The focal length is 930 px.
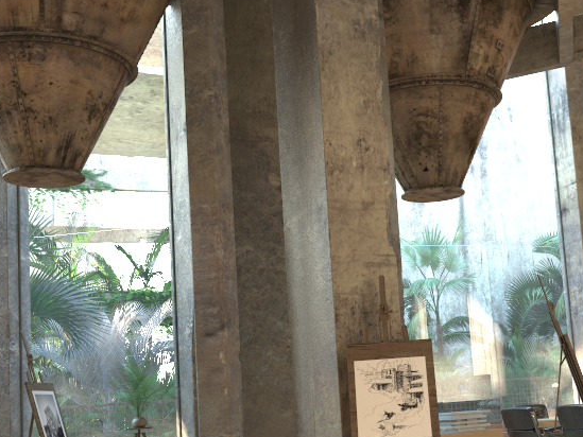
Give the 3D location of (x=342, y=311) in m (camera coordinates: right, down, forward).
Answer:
(0.43, 0.79, 7.86)

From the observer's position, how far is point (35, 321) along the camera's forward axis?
44.7 meters

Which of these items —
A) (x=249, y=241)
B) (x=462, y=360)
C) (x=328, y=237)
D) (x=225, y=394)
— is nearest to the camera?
(x=328, y=237)

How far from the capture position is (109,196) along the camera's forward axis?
6160 cm

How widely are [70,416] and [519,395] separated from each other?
2396cm

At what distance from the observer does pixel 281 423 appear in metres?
11.5

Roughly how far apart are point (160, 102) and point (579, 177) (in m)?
37.7

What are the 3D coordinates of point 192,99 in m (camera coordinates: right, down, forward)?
(-0.96, -1.18, 9.50)

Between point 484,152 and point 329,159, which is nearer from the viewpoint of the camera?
point 329,159

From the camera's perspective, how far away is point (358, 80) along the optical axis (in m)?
8.38

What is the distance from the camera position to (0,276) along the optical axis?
40.5ft

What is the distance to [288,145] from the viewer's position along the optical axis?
8.95 metres

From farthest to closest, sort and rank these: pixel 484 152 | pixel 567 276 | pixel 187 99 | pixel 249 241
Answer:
pixel 484 152 → pixel 567 276 → pixel 249 241 → pixel 187 99

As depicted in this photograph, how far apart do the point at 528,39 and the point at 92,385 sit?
3332 centimetres

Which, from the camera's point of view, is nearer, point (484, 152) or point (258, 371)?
point (258, 371)

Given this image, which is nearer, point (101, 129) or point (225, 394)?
point (225, 394)

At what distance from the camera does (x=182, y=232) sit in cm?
1178

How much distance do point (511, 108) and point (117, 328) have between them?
99.0 feet

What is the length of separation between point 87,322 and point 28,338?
3515mm

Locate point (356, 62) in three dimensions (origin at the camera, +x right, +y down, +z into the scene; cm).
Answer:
(58, -139, 841)

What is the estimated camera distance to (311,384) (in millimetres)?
8273

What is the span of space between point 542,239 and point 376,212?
49.0 m

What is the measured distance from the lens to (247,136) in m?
11.8
